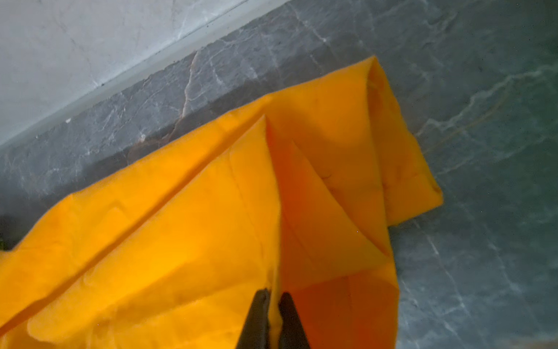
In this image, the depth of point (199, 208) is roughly 0.139 m.
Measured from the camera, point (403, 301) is 0.114 m away.
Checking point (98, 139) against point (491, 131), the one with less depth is point (491, 131).
